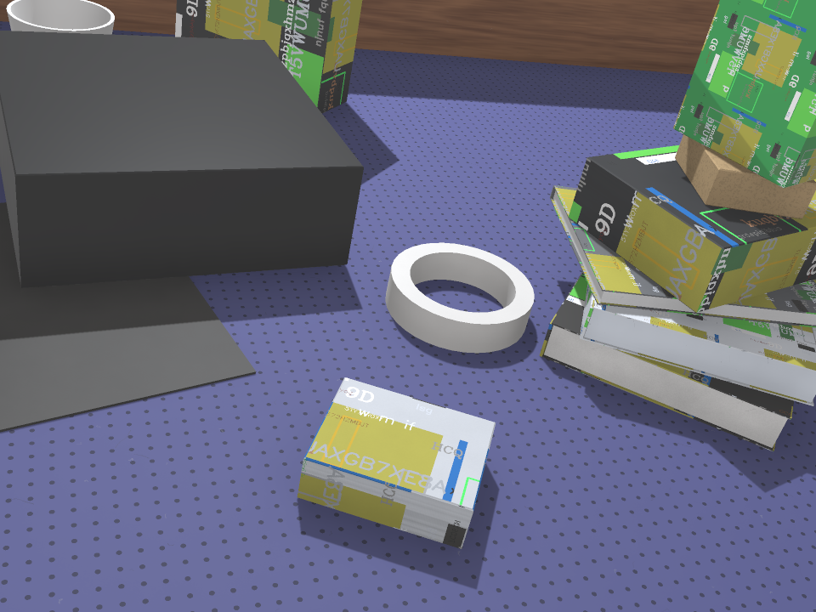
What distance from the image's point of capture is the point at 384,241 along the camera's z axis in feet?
2.391

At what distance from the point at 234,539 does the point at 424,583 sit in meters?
0.096

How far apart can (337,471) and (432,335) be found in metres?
0.171

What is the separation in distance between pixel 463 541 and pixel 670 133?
700 mm

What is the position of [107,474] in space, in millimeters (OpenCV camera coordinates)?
(-154, 87, 480)

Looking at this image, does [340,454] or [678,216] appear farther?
[678,216]

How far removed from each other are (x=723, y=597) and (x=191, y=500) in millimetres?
281

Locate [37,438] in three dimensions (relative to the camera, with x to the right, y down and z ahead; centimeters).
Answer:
(-19.5, 7.0, 49.2)

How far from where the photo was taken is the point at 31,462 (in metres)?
0.477

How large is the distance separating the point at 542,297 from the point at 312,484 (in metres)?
0.285

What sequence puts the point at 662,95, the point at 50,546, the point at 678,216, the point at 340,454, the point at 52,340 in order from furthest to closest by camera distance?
the point at 662,95 → the point at 678,216 → the point at 52,340 → the point at 340,454 → the point at 50,546

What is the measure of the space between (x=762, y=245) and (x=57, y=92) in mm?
486

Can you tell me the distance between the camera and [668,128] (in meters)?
1.057

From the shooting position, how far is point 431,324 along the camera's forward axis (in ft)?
2.031

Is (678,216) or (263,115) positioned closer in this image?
(678,216)

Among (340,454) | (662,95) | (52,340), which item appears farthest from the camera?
(662,95)

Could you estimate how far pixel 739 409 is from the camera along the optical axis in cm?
59.6

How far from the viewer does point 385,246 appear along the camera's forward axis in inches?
28.44

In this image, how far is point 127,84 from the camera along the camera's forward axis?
68.3cm

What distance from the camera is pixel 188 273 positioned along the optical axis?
635mm

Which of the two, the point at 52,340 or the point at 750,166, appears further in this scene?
the point at 750,166

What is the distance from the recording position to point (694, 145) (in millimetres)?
641

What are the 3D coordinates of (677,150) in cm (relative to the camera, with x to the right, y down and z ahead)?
(19.8, -11.5, 68.8)
